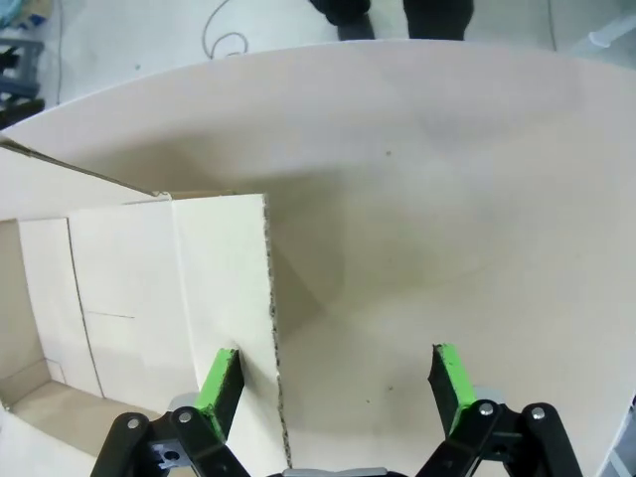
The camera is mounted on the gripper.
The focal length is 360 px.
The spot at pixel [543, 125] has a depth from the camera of 225 millimetres.
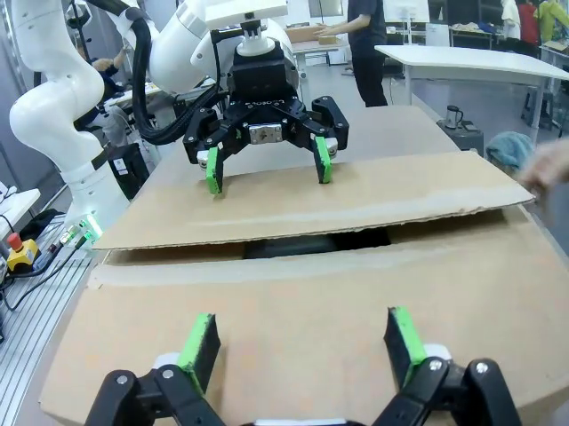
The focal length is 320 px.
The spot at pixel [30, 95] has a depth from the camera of 483 millimetres.
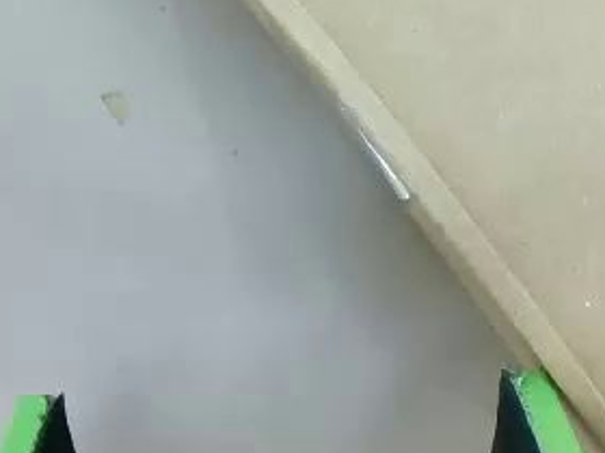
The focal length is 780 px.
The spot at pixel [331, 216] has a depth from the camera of 243 millimetres.
